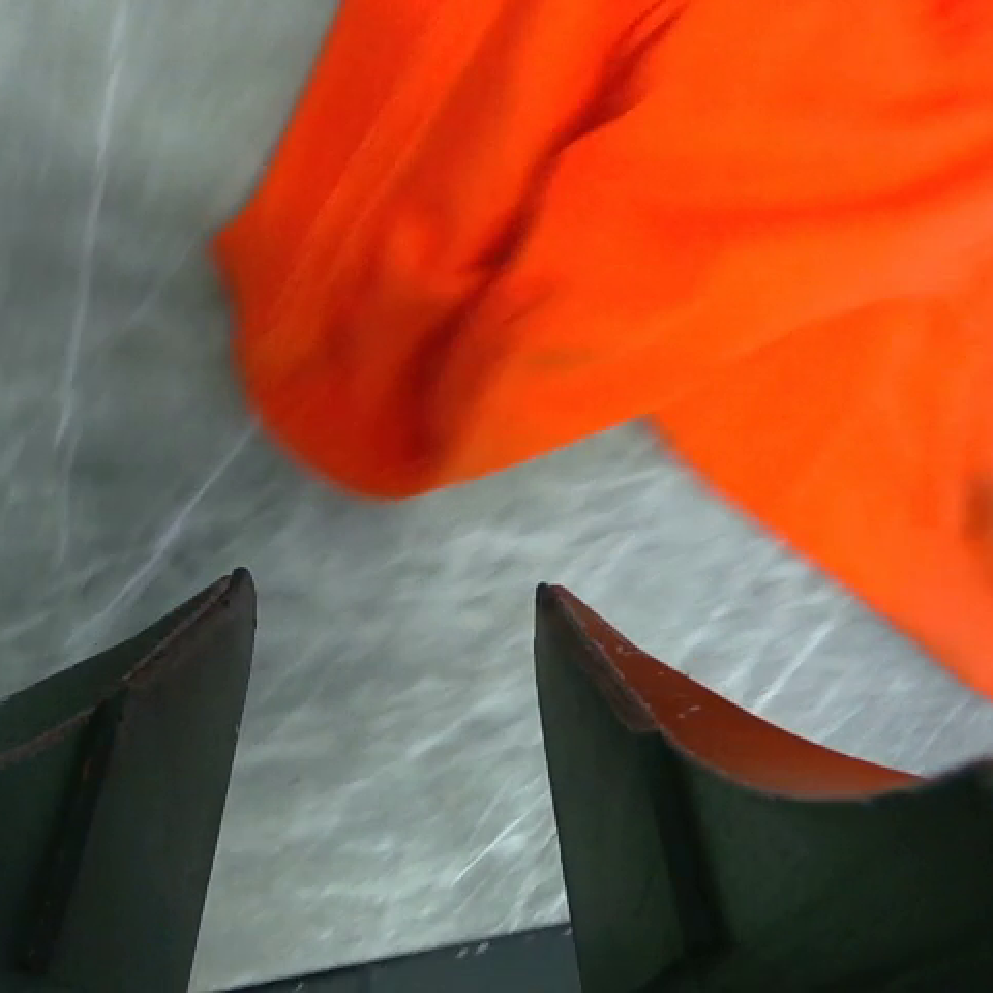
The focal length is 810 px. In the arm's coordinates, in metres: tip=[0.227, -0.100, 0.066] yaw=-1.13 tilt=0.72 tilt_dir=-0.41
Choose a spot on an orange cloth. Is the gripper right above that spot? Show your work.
Orange cloth: pixel (780, 228)
Where the gripper would land: (276, 494)
Error right in the image ~ 0.127 m
Error up in the image ~ 0.056 m
Image right, in the arm's axes = (cos(yaw), sin(yaw)) = (cos(-1.13), sin(-1.13)) = (0.427, -0.904)
Image up, in the arm's axes = (-sin(yaw), cos(yaw)) = (0.904, 0.427)
Move = error right * image right + error up * image up = 0.127 * (0.427, -0.904) + 0.056 * (0.904, 0.427) = (0.105, -0.091) m
Target = tip + move = (0.227, -0.100) + (0.105, -0.091) = (0.332, -0.191) m
Distance to move = sqrt(0.105**2 + (-0.091)**2) = 0.139 m
Lined up (within 0.02 m)? 0.139 >= 0.02, so no
